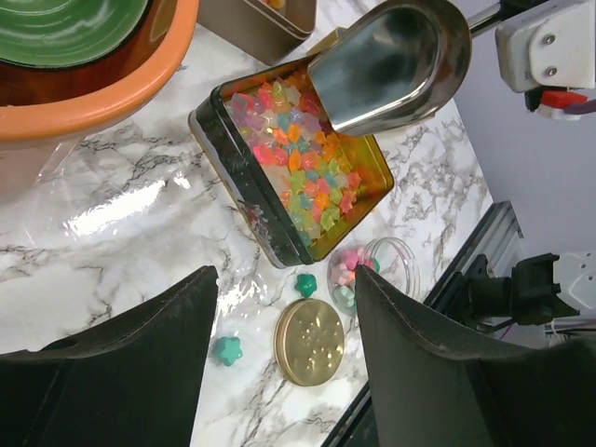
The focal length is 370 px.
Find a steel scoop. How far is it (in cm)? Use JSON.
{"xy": [391, 60], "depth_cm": 36.4}
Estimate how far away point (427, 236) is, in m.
0.556
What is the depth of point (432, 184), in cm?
59.6
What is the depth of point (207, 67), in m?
0.345
